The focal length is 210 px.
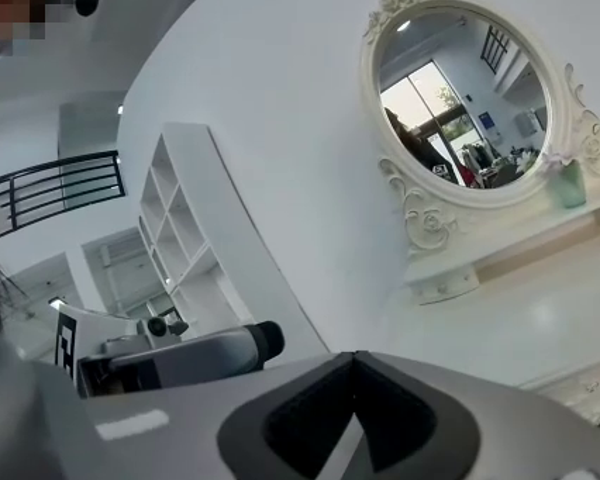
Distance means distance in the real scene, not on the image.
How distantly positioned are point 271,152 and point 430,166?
60.8cm

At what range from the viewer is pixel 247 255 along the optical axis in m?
0.973

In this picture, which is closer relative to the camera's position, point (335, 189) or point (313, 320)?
point (335, 189)

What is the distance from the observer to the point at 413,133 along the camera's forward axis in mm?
511

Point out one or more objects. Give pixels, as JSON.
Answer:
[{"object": "small pale-green vase", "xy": [571, 183]}, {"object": "worktop", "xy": [568, 308]}, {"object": "oval mirror", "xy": [459, 114]}]

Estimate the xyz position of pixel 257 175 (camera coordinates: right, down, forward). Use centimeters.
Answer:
(-19.4, -28.3, 94.2)

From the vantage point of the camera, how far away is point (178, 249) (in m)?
1.387

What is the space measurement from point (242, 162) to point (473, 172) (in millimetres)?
923

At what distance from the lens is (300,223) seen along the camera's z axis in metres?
0.861

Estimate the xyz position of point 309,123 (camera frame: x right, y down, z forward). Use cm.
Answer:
(1.8, -40.4, 69.5)

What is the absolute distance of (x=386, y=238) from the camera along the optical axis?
640 mm

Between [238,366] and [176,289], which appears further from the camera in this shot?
[176,289]

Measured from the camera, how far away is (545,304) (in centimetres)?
20.9

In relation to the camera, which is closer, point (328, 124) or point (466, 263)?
point (466, 263)

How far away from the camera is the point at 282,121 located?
76.7cm

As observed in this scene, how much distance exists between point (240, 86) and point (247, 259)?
771 mm

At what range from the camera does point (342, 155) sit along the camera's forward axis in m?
0.651

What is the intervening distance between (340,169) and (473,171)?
0.413 metres
